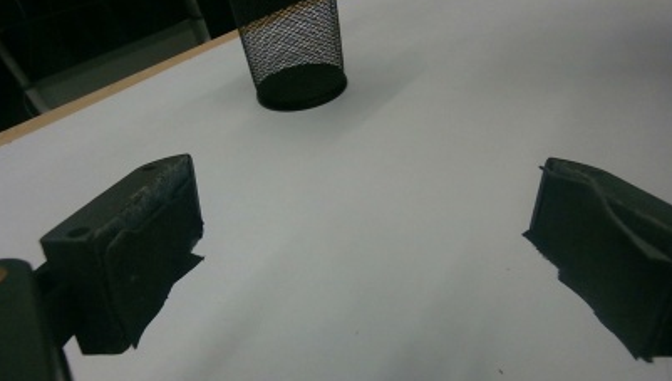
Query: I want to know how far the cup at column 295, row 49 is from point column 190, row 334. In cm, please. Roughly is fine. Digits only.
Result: 22
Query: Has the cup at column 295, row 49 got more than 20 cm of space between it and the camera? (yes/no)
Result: Yes.
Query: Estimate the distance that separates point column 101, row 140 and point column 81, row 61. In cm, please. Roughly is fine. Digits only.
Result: 148
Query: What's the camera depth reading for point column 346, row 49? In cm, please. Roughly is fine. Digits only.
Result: 40
